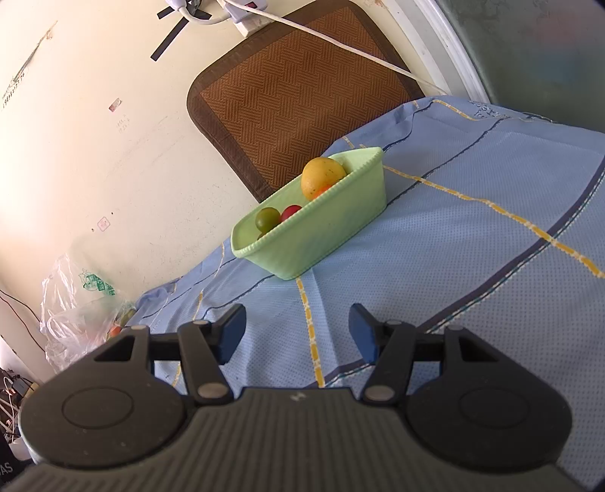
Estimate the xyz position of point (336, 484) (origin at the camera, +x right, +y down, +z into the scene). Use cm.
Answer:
(0.6, 3.8, 3.2)

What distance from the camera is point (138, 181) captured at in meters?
0.49

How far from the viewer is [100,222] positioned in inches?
20.45

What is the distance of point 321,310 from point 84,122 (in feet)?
1.98

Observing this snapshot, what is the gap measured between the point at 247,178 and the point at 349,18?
1.177 feet

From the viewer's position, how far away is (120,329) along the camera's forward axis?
0.52 metres

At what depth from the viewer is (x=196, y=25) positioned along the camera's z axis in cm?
38.3

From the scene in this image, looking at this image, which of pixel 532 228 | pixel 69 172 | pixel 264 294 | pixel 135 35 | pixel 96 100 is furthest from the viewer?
pixel 69 172

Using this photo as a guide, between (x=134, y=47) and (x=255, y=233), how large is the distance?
1.495 feet

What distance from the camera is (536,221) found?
0.12 meters

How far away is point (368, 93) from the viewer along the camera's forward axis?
0.44 meters

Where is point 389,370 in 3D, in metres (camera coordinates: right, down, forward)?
(0.023, 0.031, 0.063)

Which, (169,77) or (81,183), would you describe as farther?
(81,183)

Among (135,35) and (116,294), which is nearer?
(135,35)

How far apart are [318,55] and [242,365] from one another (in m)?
0.48

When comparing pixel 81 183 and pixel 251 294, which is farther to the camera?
pixel 81 183

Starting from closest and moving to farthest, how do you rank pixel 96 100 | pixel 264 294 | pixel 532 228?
pixel 532 228 < pixel 264 294 < pixel 96 100

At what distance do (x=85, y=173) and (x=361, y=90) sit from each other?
0.59m

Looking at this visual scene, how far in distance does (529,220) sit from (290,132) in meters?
0.41

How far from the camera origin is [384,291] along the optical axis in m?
0.17

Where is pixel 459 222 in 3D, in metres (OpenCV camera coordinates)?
(0.114, -0.015, 0.173)

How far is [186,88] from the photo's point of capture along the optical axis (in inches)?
17.07

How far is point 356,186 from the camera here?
0.23m
